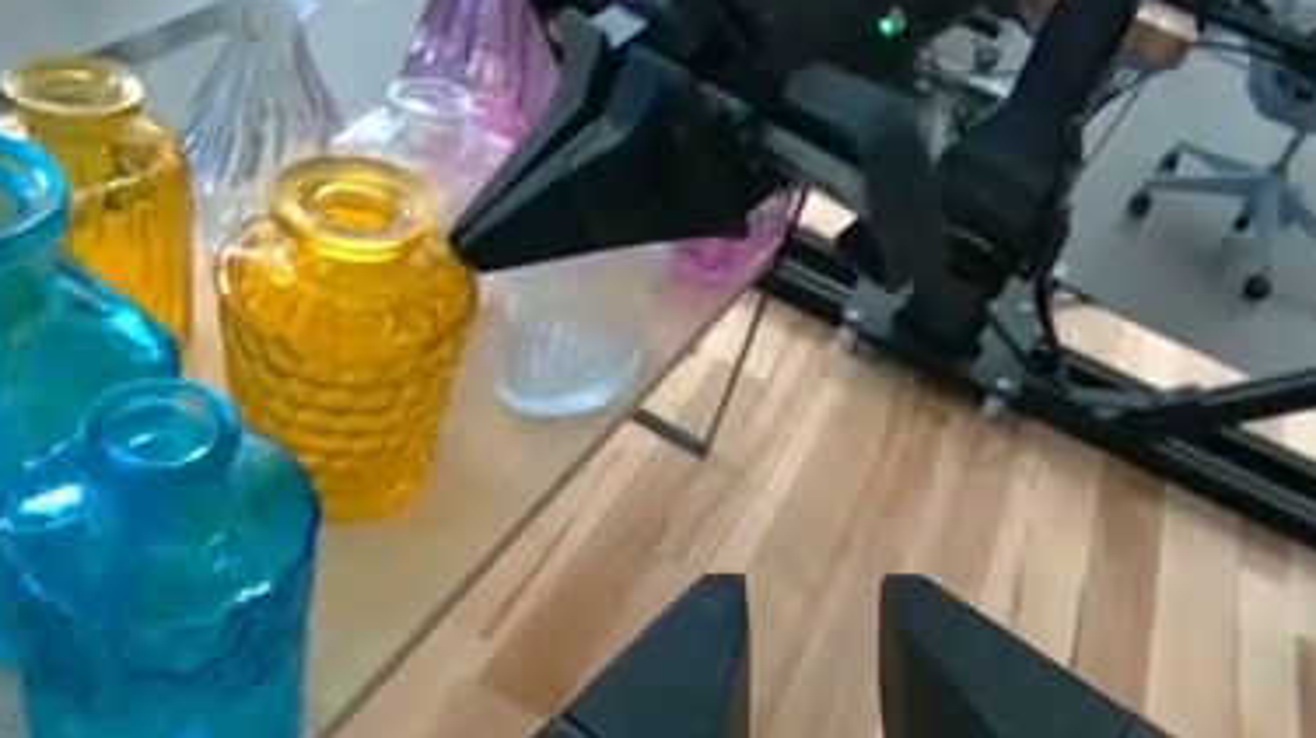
<question>After a quarter turn clockwise of the image, which of the ribbed pink vase at column 481, row 50 or the yellow vase at column 348, row 292 lies closer to the right edge?
A: the ribbed pink vase B: the yellow vase</question>
<answer>A</answer>
<question>If a sonar at the camera pinged, whose echo would come back first, the ribbed pink vase at column 481, row 50 or the yellow vase at column 348, row 292?
A: the ribbed pink vase B: the yellow vase</question>
<answer>B</answer>
<question>With view-space z negative in front of the camera, would the yellow vase at column 348, row 292 or the ribbed pink vase at column 481, row 50 have a z of greater magnitude? Pick the ribbed pink vase at column 481, row 50 or the yellow vase at column 348, row 292.
A: the yellow vase B: the ribbed pink vase</question>
<answer>B</answer>
